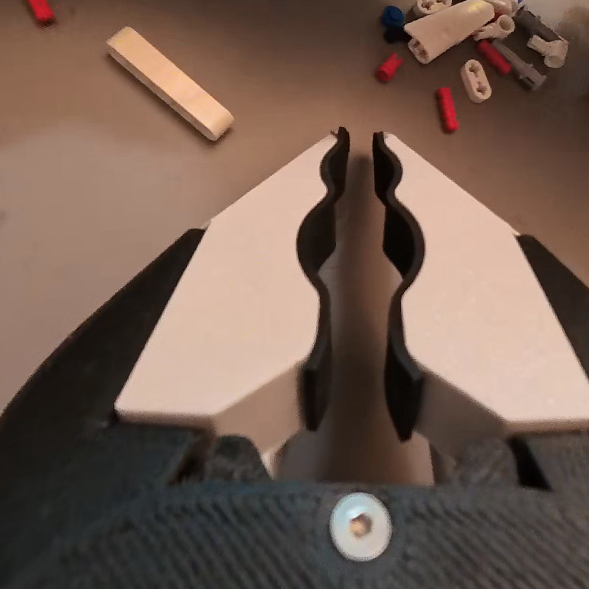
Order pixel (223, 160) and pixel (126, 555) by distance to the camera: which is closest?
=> Pixel (126, 555), I think.
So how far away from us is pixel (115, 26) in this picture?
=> Estimated at 13.8cm.
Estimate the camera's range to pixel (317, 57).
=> Roughly 15.1cm.
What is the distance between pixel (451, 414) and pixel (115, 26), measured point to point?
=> roughly 13.5cm
